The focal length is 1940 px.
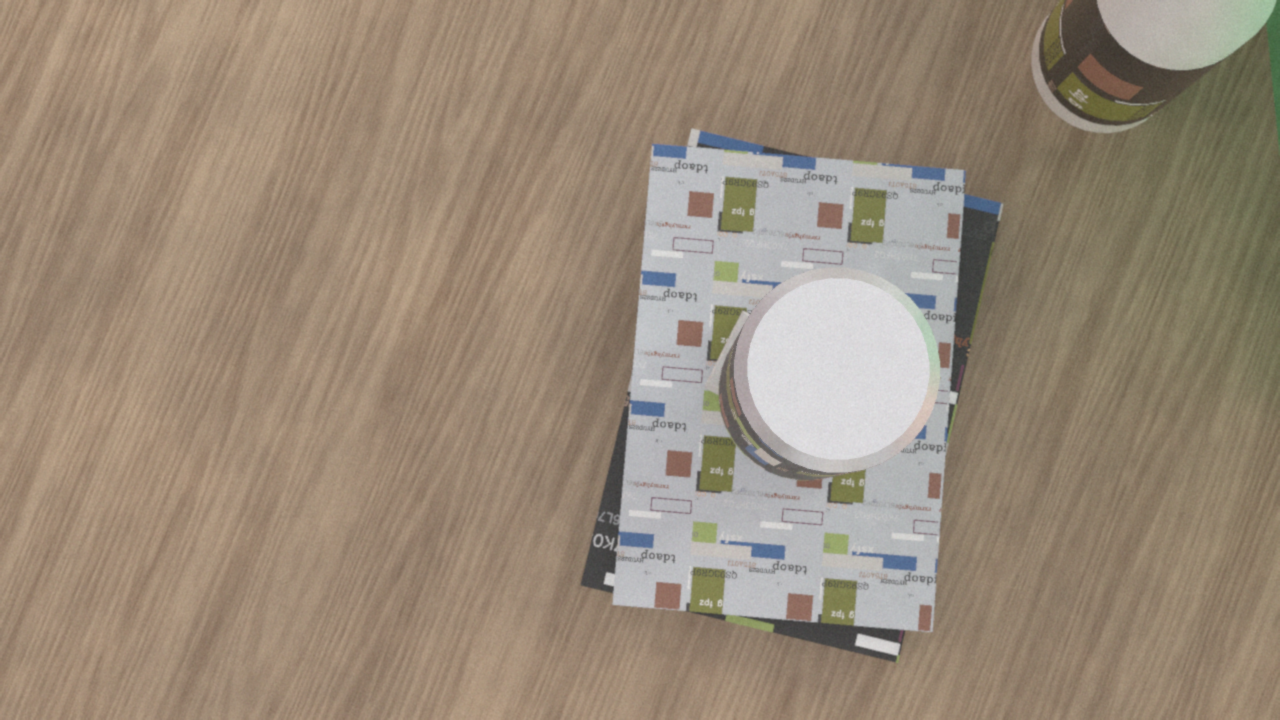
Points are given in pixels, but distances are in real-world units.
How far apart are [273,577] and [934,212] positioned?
30.7 centimetres

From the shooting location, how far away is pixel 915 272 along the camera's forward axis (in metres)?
0.773

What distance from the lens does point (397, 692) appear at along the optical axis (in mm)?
792

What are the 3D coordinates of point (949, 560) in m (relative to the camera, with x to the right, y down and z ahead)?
(0.127, 0.082, 0.797)

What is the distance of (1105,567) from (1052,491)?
1.48 inches

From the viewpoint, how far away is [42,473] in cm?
79.9

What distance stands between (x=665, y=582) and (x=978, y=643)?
135mm

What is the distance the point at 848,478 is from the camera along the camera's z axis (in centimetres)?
76.6

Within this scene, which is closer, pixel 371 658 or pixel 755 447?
pixel 755 447

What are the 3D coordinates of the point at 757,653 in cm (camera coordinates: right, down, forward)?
(4.8, 12.0, 79.3)

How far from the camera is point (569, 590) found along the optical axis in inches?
31.31

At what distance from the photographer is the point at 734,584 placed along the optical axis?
2.502ft

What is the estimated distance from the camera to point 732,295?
2.533 feet

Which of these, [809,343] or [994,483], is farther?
[994,483]

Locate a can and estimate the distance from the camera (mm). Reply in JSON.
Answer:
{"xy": [829, 375], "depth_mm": 616}

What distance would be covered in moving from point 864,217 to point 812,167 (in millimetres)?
29

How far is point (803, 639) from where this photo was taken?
0.770 m
